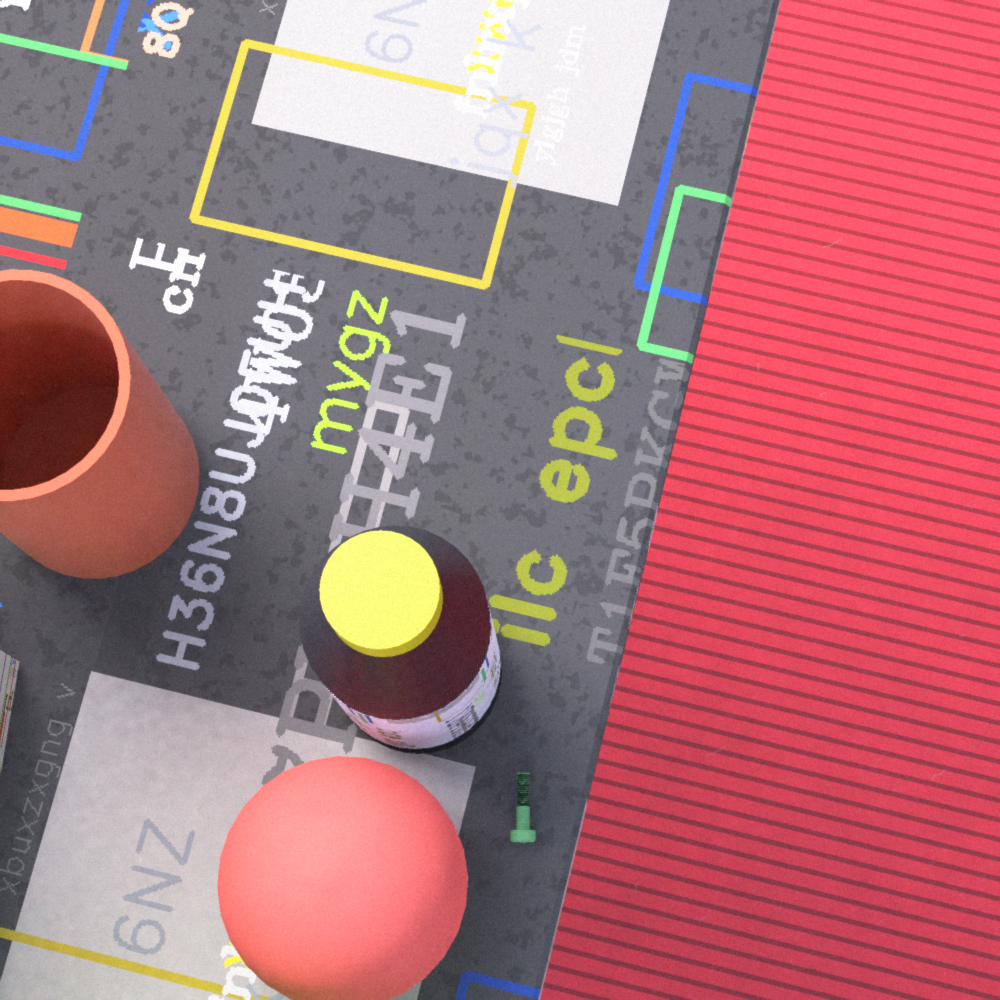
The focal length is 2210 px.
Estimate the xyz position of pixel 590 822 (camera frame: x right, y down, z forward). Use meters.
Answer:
(0.065, 0.232, 1.587)

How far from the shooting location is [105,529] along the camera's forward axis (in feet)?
2.112

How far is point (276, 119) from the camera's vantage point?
73.0 centimetres

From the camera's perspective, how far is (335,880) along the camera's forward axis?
60.2 cm

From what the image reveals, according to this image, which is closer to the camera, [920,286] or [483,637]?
[483,637]

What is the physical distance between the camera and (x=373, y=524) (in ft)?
2.290

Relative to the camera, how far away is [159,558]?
69.8 cm

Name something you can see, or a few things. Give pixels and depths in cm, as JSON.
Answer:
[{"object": "bolt", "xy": [523, 812], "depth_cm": 67.0}, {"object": "ball", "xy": [342, 881], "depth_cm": 60.2}]

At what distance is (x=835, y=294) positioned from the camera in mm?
1669

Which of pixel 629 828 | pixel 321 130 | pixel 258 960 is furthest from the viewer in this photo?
pixel 629 828

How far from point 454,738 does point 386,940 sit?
79mm

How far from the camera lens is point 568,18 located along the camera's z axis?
73.4 cm

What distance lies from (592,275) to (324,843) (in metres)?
0.214

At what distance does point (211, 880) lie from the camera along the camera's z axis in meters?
0.675

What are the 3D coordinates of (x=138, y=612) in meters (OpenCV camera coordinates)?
(-0.114, 0.035, 0.694)

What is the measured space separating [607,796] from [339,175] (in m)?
0.933

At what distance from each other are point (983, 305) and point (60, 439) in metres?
1.091

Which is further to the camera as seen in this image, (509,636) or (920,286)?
(920,286)
